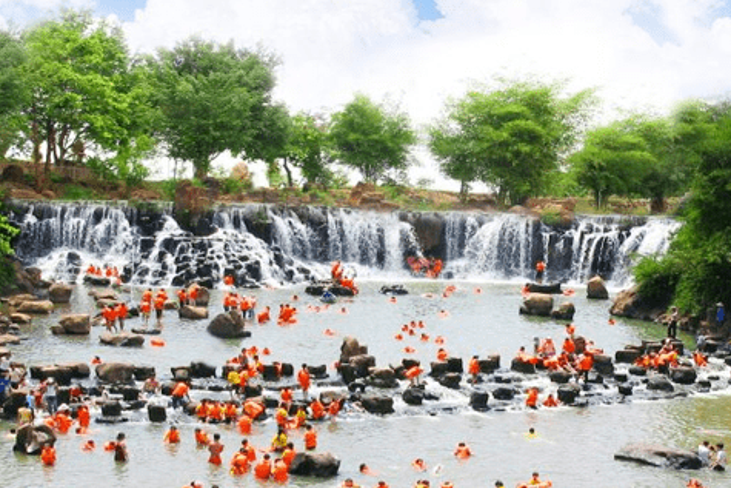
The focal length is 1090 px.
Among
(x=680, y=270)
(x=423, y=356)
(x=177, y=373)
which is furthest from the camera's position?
(x=680, y=270)

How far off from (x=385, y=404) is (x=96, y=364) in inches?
495

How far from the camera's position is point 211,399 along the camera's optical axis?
139 ft

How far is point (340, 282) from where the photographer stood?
75.5 meters

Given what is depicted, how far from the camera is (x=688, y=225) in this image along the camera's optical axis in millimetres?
64814

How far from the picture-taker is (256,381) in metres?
45.2

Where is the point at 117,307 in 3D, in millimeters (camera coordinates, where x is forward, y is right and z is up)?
(58620, -13332, -3397)

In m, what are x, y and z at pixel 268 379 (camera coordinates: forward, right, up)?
(46.01, -4.09, -5.72)

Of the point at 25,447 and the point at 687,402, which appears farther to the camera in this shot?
the point at 687,402

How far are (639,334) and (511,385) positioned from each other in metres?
17.1

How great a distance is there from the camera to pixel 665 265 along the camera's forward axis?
6690 centimetres

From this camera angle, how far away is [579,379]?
159 ft

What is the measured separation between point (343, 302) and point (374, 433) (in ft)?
106

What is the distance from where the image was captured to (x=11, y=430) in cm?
3738

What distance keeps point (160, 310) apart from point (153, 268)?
18.8m

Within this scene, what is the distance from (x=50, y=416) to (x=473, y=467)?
15.1 meters

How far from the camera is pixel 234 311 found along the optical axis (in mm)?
57788

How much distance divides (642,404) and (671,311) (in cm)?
2038

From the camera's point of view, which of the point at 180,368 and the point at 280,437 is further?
the point at 180,368

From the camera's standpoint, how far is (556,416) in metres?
42.6

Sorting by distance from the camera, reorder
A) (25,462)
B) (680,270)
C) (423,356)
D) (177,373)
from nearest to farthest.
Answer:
(25,462), (177,373), (423,356), (680,270)

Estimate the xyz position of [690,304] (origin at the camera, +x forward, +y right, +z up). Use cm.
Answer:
(6282, 1860, -344)

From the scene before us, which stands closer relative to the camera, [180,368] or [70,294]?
[180,368]
